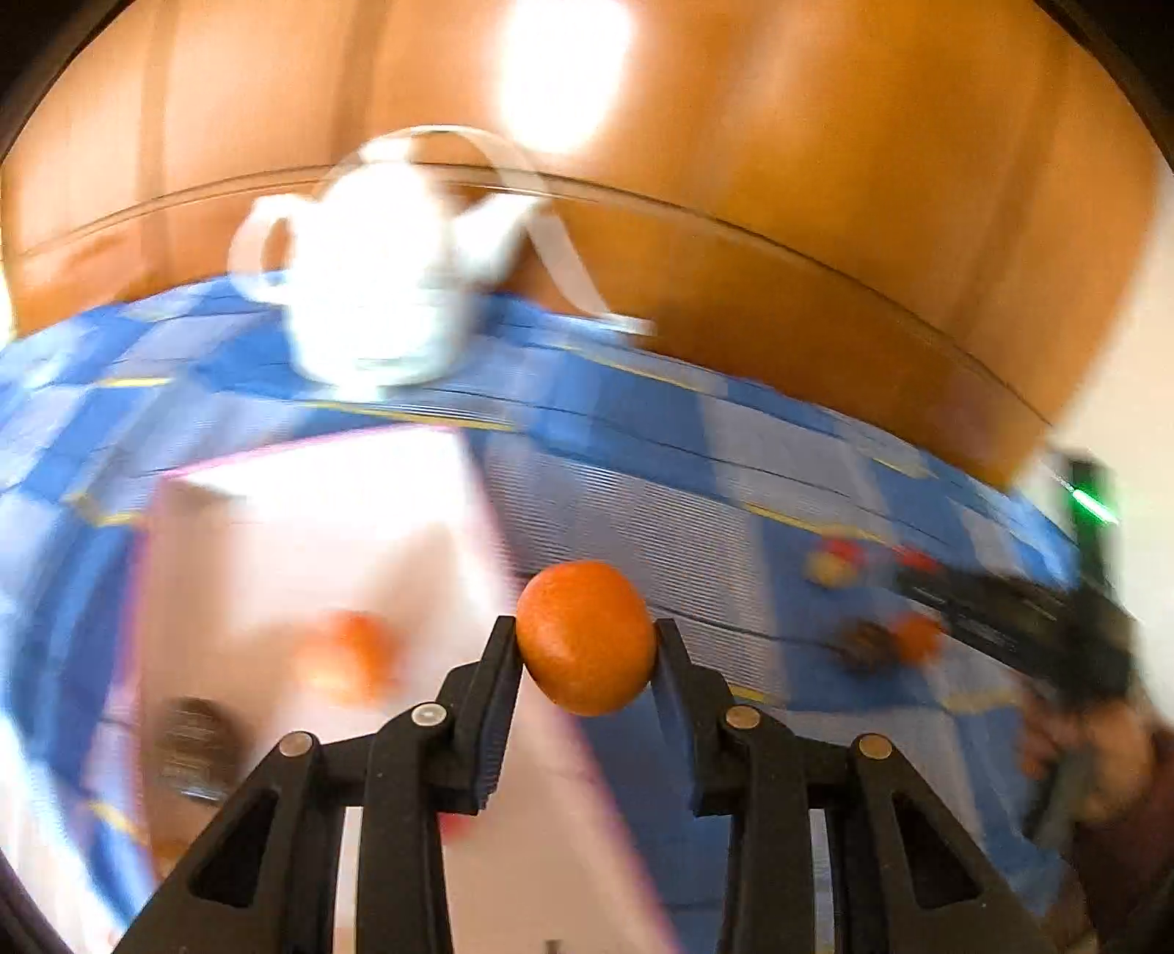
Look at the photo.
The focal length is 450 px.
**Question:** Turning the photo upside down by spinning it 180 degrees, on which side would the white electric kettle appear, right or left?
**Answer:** right

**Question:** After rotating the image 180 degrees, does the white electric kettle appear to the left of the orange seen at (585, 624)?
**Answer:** no

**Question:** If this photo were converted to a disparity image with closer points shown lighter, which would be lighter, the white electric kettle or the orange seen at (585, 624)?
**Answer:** the orange

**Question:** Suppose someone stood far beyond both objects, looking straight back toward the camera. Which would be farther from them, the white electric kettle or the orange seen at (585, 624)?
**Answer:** the orange

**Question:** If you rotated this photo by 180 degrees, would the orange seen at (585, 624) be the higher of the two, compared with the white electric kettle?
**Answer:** yes

